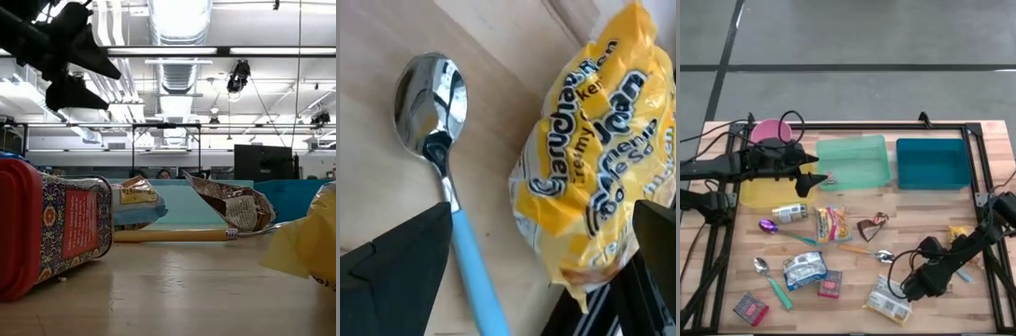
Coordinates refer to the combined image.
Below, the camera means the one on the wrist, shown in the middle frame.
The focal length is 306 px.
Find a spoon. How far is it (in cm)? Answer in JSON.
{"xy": [432, 103], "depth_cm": 10.8}
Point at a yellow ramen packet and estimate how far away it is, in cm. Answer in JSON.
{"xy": [608, 160], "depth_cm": 12.9}
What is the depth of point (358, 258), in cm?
6.6
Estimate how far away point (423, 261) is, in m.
0.083
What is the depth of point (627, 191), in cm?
13.9
